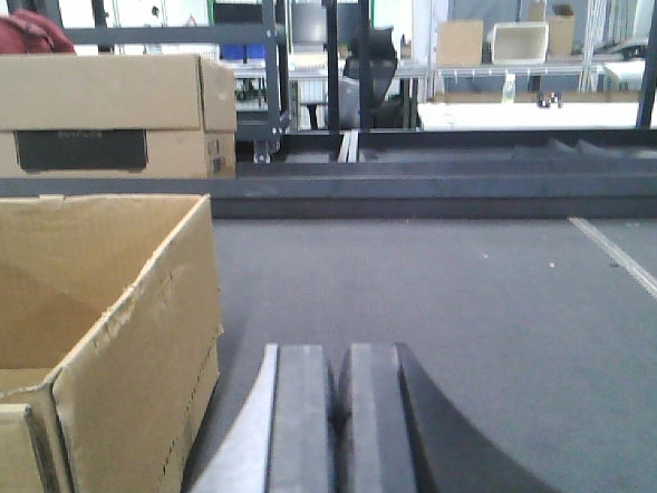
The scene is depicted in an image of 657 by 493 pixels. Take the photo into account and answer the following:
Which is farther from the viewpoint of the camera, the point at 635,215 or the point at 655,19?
the point at 655,19

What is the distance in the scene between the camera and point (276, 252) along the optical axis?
2.897 feet

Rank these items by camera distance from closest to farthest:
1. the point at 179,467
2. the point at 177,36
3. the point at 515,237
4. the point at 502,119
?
the point at 179,467, the point at 515,237, the point at 177,36, the point at 502,119

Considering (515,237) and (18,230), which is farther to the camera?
(515,237)

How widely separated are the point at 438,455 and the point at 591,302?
706mm

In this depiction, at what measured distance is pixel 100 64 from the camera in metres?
0.971

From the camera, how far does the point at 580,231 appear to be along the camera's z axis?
0.917 metres

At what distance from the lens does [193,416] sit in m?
0.474

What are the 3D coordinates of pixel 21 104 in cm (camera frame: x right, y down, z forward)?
(-55.2, -25.7, 99.6)

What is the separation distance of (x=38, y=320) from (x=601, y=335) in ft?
2.011

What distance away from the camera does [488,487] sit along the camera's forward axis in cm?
6.9

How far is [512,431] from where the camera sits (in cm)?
49.7

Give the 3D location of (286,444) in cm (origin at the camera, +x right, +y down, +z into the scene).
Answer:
(-0.6, 2.9, 8.2)

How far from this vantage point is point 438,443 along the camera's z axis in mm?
80

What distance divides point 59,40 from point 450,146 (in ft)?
3.800

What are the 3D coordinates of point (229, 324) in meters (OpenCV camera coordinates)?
(-0.122, 0.096, 0.685)

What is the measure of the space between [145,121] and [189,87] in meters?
0.103

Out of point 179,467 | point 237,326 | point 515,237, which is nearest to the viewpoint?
point 179,467

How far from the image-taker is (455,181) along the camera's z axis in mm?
974

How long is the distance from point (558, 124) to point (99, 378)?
6.651 ft

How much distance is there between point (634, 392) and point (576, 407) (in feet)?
0.222

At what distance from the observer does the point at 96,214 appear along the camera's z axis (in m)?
0.535

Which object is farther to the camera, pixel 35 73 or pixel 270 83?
pixel 270 83
